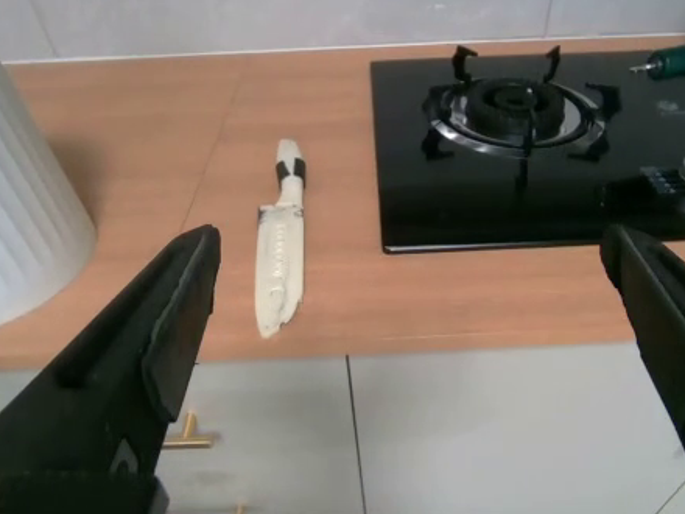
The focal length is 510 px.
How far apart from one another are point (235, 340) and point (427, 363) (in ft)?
0.535

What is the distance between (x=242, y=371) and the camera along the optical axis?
450 mm

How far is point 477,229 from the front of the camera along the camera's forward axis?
482 mm

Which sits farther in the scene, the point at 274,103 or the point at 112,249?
the point at 274,103

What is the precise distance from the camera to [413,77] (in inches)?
27.68

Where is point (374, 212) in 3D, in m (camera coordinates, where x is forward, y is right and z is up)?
(0.510, 0.032, 0.045)

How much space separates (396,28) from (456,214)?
1.471ft

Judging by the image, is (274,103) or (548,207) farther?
(274,103)

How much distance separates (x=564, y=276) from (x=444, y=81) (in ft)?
1.205

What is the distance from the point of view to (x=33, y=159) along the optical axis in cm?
41.2

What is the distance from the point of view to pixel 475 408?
0.516 m

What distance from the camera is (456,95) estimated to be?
2.134 feet

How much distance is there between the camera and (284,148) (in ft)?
1.861

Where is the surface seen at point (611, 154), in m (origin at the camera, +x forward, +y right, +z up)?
(0.552, 0.302, 0.115)

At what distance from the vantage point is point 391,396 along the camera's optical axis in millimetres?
494

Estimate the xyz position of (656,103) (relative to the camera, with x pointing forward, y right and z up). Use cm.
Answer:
(62.2, 40.2, 19.7)

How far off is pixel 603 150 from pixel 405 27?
1.309ft

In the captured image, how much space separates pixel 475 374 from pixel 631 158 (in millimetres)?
310

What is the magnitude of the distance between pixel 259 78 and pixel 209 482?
55.4 cm

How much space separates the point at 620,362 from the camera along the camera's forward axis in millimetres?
436

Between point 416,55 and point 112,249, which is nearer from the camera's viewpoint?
point 112,249
